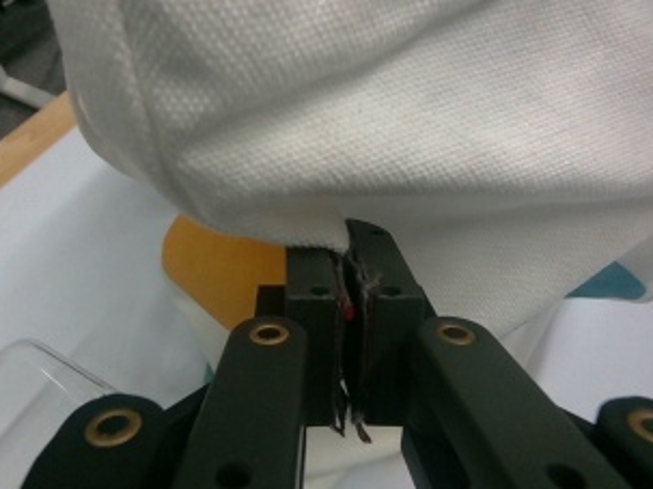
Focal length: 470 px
**Find the distance between the cloth at 320,173 and the camera.**
0.09 m

**Find the distance between the point at 39,145 and the camera.**
0.40 m

**Find the distance between the point at 46,132 and the camera.**
0.41 m

